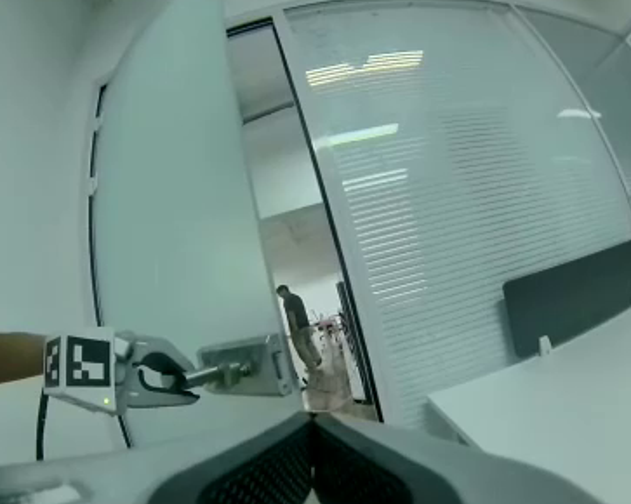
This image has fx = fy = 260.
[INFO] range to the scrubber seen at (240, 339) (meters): scrubber not visible
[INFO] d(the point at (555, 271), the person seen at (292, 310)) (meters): 0.763
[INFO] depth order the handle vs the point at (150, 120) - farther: point at (150, 120)
